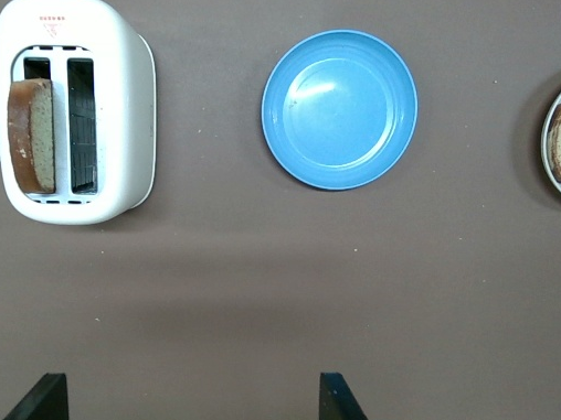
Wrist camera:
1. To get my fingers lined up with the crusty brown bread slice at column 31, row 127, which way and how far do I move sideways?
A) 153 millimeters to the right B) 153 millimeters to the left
B)
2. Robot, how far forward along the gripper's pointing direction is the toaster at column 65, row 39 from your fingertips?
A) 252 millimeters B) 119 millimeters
A)
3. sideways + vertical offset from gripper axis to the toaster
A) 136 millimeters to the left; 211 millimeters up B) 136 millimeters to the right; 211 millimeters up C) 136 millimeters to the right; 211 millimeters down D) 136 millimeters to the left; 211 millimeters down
A)
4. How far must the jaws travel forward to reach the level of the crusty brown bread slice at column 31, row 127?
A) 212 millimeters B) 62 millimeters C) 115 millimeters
A)
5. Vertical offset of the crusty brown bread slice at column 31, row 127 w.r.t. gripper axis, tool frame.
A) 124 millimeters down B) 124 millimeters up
B)
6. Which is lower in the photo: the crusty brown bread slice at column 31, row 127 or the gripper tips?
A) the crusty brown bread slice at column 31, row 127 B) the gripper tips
B)
